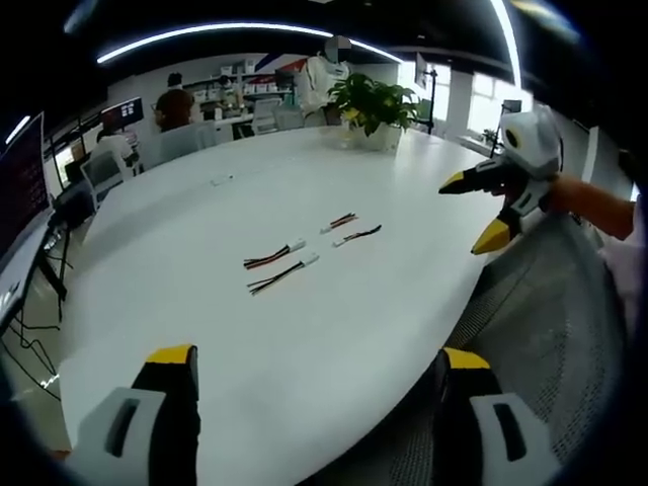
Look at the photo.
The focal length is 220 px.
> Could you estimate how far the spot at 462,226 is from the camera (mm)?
From the lens, the spot at 462,226 is about 369 millimetres away.
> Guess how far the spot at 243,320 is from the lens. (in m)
The distance from the camera to the spot at 243,320 is 0.213 metres.
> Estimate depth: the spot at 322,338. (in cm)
The spot at 322,338 sits 20.1 centimetres from the camera.
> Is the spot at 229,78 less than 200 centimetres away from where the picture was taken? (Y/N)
N
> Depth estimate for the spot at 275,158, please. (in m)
The camera is separated from the spot at 275,158 by 0.668 metres.
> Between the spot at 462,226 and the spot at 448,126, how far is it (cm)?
The direct distance between the spot at 448,126 and the spot at 462,226 works out to 501.1 centimetres.
